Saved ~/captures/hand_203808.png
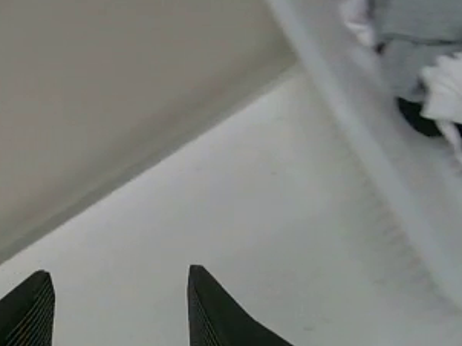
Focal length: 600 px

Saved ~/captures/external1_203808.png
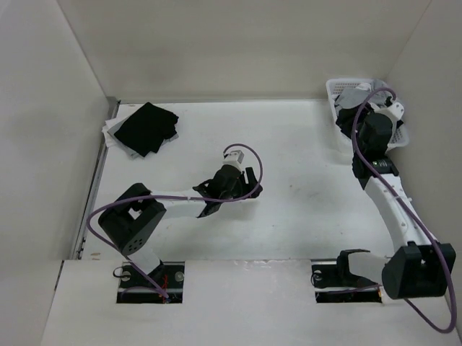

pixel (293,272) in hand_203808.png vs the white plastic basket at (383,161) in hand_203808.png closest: white plastic basket at (383,161) in hand_203808.png
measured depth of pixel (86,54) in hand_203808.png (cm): 51.4
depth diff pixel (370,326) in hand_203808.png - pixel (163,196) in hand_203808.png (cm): -15.1
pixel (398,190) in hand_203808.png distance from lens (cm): 34.6
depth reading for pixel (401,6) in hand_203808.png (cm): 47.1
